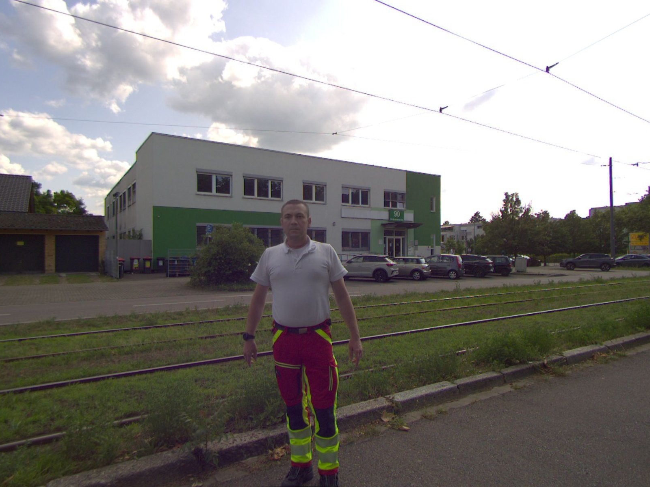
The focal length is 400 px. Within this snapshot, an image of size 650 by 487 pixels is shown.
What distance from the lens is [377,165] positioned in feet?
126

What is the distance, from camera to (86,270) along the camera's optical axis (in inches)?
911

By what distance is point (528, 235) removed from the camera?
43.8 m

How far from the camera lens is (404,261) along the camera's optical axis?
987 inches

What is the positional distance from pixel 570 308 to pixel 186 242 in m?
24.0

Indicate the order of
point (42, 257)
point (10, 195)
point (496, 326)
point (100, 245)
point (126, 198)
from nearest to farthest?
point (496, 326) → point (42, 257) → point (100, 245) → point (10, 195) → point (126, 198)

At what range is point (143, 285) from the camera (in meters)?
17.4

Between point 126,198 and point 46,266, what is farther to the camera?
point 126,198

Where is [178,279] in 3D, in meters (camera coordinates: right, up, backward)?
(-7.57, -1.80, -20.26)

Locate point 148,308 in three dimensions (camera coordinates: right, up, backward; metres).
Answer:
(-4.67, -1.63, -10.31)

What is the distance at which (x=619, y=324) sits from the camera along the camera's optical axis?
760 cm

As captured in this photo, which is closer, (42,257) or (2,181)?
(42,257)

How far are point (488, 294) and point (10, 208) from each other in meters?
28.8

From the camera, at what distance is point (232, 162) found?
98.7ft

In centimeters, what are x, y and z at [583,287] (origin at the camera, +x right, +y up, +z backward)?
(968, -161, -1552)

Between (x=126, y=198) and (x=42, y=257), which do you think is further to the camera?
(x=126, y=198)

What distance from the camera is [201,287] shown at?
17.2 meters

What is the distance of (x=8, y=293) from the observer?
1434 centimetres

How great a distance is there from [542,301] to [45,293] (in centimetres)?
1682

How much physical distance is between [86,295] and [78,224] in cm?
1237

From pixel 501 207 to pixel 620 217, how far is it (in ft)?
54.5

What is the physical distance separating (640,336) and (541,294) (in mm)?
6001

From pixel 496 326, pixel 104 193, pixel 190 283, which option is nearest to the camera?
pixel 496 326
